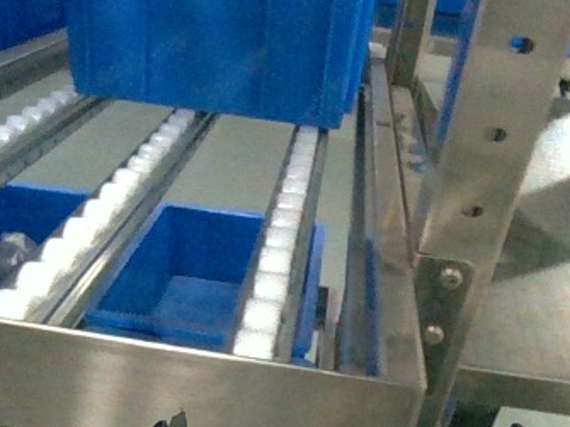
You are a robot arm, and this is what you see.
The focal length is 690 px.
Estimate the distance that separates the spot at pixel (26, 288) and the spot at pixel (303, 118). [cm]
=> Around 42.5 centimeters.
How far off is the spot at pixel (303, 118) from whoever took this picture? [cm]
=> Around 76.5 centimeters.
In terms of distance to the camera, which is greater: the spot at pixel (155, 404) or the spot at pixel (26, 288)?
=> The spot at pixel (26, 288).
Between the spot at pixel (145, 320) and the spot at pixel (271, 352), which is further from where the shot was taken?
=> The spot at pixel (145, 320).
